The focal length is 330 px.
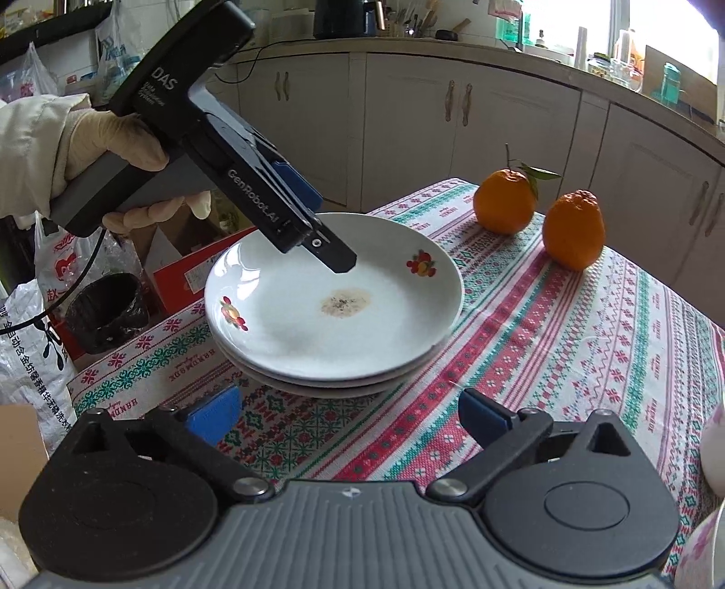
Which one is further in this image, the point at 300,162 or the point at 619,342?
the point at 300,162

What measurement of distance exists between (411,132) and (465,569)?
1.216 m

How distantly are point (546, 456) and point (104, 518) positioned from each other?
10.4 centimetres

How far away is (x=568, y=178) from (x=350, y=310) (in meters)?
0.909

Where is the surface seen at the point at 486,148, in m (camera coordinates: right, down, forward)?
(0.422, -0.505, 0.903)

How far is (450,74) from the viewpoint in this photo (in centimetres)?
82.5

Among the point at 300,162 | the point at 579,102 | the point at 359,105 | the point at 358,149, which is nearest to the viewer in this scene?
the point at 579,102

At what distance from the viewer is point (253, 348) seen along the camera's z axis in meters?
0.211

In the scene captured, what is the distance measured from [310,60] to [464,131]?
713mm

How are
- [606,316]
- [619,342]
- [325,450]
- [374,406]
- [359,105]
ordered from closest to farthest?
[325,450]
[374,406]
[619,342]
[606,316]
[359,105]

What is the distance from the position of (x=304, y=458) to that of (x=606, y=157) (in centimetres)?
100.9

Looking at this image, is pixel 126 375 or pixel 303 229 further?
pixel 126 375

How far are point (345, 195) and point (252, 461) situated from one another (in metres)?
1.362

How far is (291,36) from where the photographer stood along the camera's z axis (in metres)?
1.128

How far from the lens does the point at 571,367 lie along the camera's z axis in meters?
0.232

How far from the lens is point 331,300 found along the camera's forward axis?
0.254 m

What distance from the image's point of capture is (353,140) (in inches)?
47.79

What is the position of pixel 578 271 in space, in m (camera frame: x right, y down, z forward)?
(0.268, -0.047, 0.330)

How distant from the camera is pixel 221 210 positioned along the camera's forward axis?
1.149 m

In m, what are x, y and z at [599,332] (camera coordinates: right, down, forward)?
(0.241, 0.020, 0.262)

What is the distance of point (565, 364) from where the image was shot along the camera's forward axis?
0.768ft

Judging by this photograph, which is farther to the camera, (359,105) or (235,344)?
(359,105)

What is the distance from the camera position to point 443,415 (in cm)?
20.4
